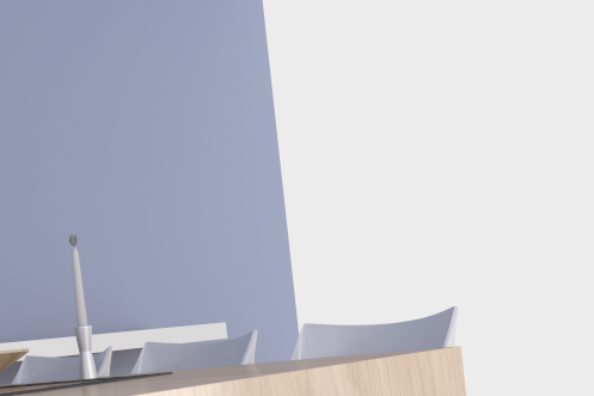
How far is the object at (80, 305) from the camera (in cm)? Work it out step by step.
Edge pixels: (73, 233), (89, 379)
True span ≈ 34.2 cm
Span in pixels = √((89 - 73)² + (379 - 233)²) = 147 px
Focal length ≈ 1060 px
Distance from the camera = focal length · true span / span in pixels = 1060 · 34.2 / 147 = 246.6 cm
